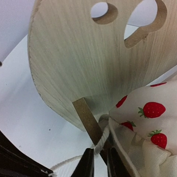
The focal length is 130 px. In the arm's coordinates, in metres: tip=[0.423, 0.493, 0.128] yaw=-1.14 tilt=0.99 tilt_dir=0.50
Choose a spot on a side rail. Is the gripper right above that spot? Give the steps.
Side rail: pixel (86, 120)
Going straight down, the gripper lands at: (101, 153)
Error right in the image: about -0.012 m
Error up in the image: about 0.029 m
Image right, in the arm's axes = (cos(yaw), sin(yaw)) = (cos(-1.14), sin(-1.14)) = (0.418, -0.909)
Image up, in the arm's axes = (-sin(yaw), cos(yaw)) = (0.909, 0.418)
Move = error right * image right + error up * image up = -0.012 * (0.418, -0.909) + 0.029 * (0.909, 0.418) = (0.021, 0.023) m
New position = tip + move = (0.423, 0.493) + (0.021, 0.023) = (0.444, 0.516) m
Distance to move = sqrt(0.021^2 + 0.023^2) = 0.031 m
Lined up (within 0.02 m)? 0.031 >= 0.02, so no
